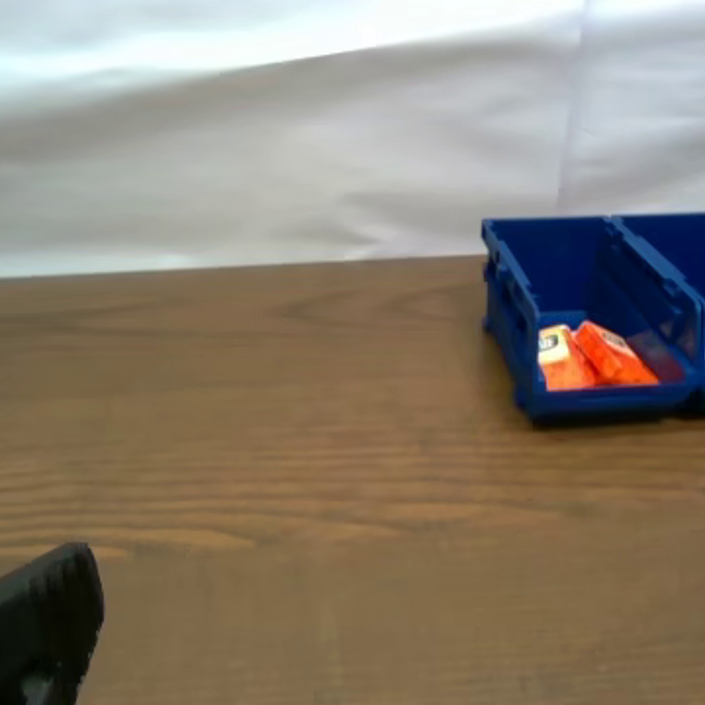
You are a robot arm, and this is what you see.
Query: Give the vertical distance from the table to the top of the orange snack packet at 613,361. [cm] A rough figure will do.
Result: 5 centimetres
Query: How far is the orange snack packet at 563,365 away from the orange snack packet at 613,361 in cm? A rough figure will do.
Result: 3 centimetres
